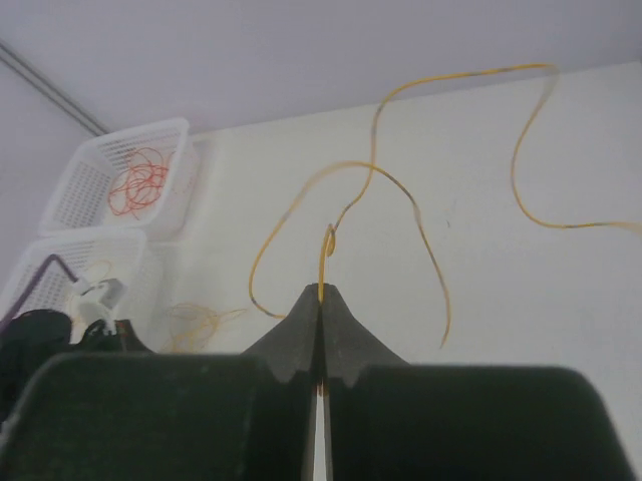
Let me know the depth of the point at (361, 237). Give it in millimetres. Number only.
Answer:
664
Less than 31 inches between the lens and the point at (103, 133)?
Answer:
no
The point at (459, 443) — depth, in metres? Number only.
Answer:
0.029
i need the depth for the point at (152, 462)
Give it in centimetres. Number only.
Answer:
2.8
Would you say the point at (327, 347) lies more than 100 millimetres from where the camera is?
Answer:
no
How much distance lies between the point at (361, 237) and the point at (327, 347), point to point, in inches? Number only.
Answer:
23.0
